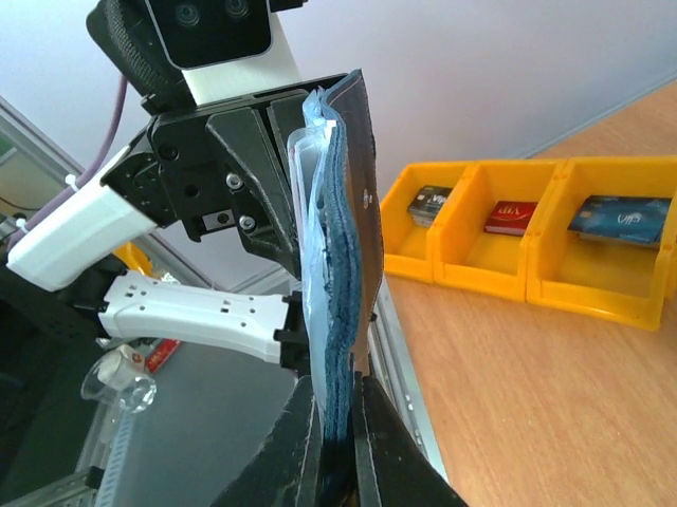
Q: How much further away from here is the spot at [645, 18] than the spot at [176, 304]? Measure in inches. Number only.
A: 6.3
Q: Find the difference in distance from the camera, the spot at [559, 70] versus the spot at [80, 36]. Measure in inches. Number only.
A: 4.1
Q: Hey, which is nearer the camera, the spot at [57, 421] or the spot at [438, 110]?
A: spot at [438, 110]
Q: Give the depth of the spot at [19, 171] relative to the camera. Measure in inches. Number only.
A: 28.0
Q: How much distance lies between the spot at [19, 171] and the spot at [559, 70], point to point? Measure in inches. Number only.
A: 35.7
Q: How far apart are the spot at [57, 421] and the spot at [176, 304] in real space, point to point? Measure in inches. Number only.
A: 109.9
